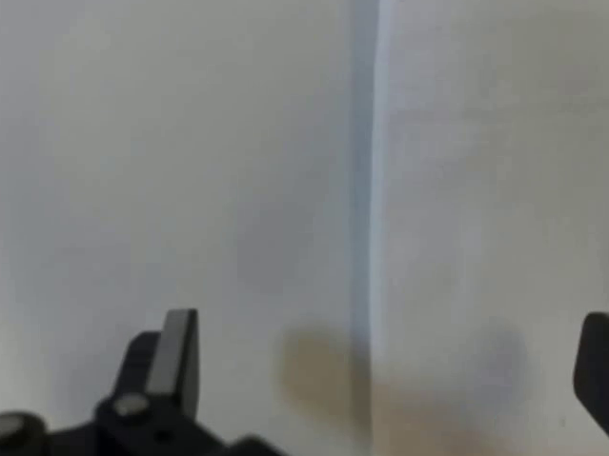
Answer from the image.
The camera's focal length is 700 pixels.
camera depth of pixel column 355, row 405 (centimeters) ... 18.6
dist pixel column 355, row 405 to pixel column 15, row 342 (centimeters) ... 9.1
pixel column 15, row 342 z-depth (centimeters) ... 17.5
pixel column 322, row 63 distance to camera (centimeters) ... 16.7
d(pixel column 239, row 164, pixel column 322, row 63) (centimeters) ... 3.1
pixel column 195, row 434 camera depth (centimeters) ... 10.7
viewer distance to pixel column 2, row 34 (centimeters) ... 16.0
